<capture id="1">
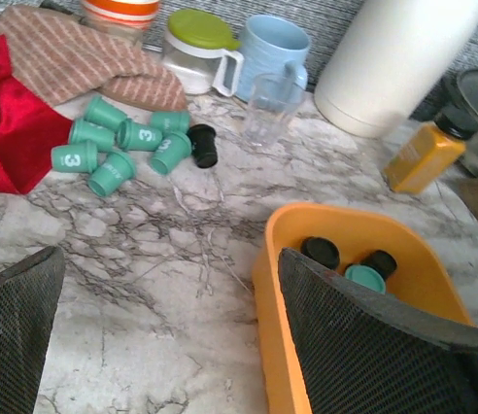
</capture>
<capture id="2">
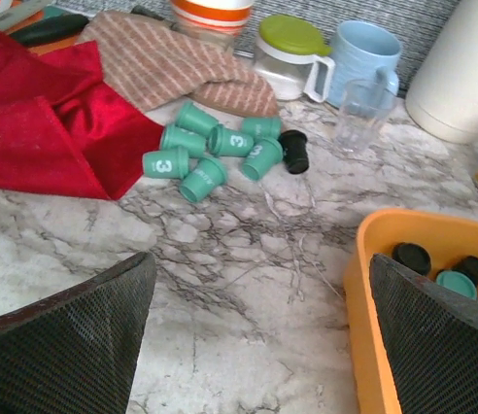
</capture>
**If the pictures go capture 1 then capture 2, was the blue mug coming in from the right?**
no

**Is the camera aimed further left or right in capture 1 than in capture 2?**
right

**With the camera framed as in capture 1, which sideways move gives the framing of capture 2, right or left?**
left

